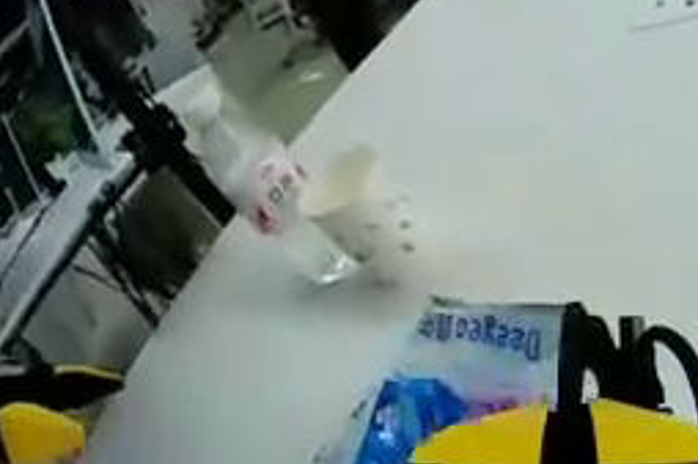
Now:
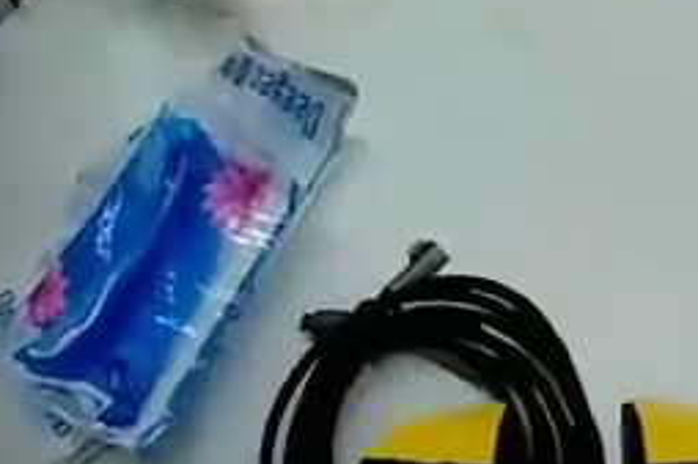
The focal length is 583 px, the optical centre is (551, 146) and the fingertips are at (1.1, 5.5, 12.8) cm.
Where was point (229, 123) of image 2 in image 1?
[462, 372]
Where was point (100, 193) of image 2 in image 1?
out of view
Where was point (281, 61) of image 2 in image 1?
[480, 308]
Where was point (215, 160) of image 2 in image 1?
[460, 405]
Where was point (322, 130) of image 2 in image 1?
[547, 350]
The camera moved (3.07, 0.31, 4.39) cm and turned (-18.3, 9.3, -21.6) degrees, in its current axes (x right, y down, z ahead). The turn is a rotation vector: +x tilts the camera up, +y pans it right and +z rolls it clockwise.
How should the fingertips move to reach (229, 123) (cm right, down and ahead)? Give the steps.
Same point in image 1: (462, 372)
Lens distortion: too large to triangulate
Depth by eye: about 24.3 cm
Right of the camera: about -15.1 cm
Down from the camera: about -1.1 cm
Offset = (right, down, depth) - fingertips = (-15.1, -1.1, 24.3) - (1.1, 5.5, 12.8) = (-16.2, -6.6, 11.5) cm
Would closing now pinch that exact spot? no
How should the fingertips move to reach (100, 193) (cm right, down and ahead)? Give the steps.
Same point in image 1: out of view, so can't triangulate
Depth by eye: about 22.2 cm
Right of the camera: about -22.2 cm
Down from the camera: about 2.3 cm
Offset = (right, down, depth) - fingertips = (-22.2, 2.3, 22.2) - (1.1, 5.5, 12.8) = (-23.3, -3.2, 9.4) cm
Would closing now pinch that exact spot? no
